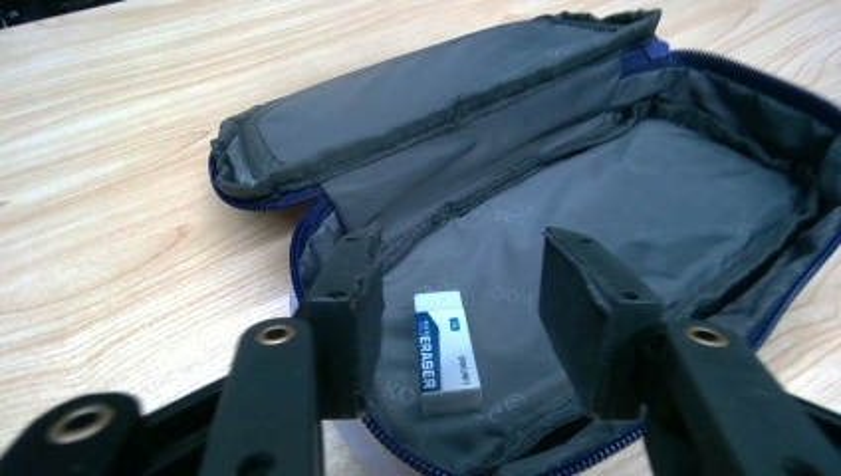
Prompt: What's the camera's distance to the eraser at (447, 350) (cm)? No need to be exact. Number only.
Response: 14

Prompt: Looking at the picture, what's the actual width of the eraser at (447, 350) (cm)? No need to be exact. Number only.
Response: 2

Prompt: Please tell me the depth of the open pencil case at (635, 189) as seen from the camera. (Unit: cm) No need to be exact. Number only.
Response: 19

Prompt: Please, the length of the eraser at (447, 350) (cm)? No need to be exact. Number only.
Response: 4

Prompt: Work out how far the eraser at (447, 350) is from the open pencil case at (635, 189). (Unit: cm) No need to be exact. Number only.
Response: 12

